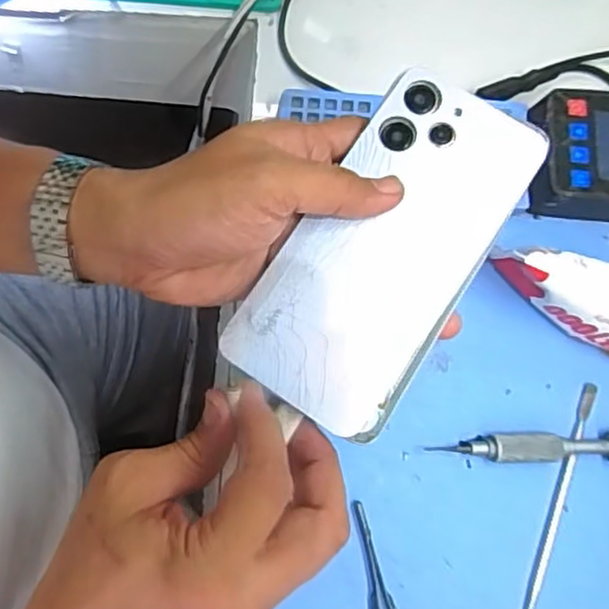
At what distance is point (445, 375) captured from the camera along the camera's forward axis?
1.317 ft

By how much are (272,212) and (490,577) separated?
9.64 inches

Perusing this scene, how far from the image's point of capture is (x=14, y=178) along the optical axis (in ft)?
0.950

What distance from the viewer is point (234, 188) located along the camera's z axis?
25.8 cm

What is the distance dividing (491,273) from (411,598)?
188 mm

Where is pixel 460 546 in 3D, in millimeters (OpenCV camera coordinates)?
(77, 133, 382)

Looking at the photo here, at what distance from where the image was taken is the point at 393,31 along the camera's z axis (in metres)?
0.450

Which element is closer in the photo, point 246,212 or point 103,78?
point 246,212

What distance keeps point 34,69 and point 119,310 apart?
0.227 meters

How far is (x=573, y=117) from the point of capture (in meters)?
0.419

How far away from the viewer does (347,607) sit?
14.01 inches

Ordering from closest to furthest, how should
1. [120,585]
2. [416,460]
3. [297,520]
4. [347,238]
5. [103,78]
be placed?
[120,585]
[297,520]
[347,238]
[416,460]
[103,78]

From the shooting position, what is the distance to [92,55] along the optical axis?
1.520 ft

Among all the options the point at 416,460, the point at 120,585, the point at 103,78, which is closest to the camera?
the point at 120,585

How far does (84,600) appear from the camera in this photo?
0.241 meters

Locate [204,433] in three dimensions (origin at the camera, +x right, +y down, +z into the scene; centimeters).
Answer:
(-4.7, 5.7, 28.1)

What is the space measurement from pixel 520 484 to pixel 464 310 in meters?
0.100

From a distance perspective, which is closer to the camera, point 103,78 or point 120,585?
point 120,585

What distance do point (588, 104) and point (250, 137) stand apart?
9.44 inches

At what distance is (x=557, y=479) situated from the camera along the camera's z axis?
1.300ft

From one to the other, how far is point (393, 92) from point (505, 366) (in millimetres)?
180

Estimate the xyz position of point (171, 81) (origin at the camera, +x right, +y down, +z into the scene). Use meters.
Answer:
(-0.111, -0.181, 0.501)
